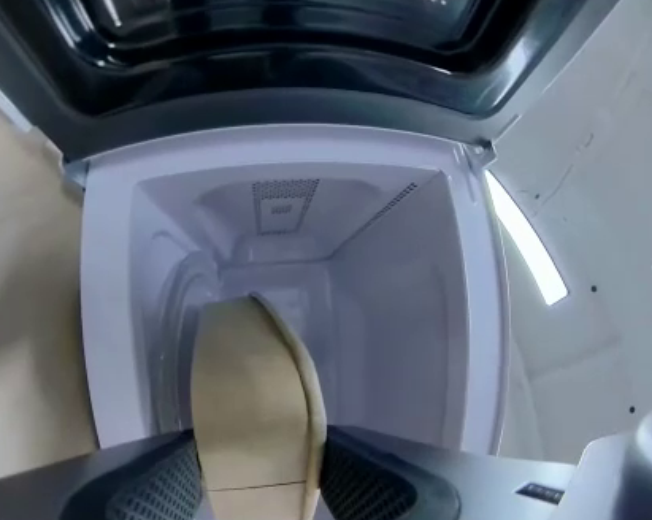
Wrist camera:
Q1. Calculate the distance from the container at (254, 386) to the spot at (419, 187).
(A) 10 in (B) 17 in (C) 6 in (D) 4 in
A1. C

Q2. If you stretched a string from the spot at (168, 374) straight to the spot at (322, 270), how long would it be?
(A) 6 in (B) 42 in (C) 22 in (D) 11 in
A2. D

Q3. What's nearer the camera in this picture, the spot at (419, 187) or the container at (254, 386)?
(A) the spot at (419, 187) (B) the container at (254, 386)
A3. B

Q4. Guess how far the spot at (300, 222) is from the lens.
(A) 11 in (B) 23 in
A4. A

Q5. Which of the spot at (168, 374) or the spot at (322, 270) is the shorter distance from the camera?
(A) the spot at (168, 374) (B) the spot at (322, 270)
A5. A

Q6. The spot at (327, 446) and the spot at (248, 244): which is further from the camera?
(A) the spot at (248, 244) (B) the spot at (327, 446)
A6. A

